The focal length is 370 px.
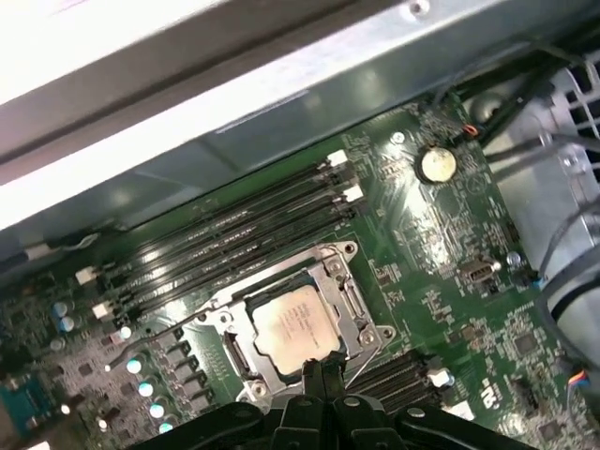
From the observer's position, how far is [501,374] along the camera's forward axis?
0.747ft

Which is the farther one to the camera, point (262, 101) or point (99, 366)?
point (99, 366)

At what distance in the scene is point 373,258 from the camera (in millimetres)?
221

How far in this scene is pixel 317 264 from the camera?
8.36 inches

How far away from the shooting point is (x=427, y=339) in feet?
0.737

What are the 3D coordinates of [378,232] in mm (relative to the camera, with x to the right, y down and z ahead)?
(47, 2, 220)

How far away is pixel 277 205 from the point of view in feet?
0.701

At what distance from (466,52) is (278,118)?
3.71 inches

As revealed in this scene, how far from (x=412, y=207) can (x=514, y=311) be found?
0.091 m

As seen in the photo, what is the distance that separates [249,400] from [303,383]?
0.326ft

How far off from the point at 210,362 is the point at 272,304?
5.3 cm

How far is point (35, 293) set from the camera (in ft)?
0.698

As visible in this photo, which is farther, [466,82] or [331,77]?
[466,82]

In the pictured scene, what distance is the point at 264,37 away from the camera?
62mm

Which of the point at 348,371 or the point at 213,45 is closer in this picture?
the point at 213,45

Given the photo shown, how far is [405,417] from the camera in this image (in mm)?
106

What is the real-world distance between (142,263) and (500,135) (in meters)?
0.236

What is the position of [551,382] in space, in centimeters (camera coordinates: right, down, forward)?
(15.8, 9.6, 22.9)

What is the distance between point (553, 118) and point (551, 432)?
7.89 inches

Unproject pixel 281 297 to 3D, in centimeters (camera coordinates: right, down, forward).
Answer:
(-1.0, 3.8, 21.0)

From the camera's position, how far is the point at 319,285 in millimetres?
212
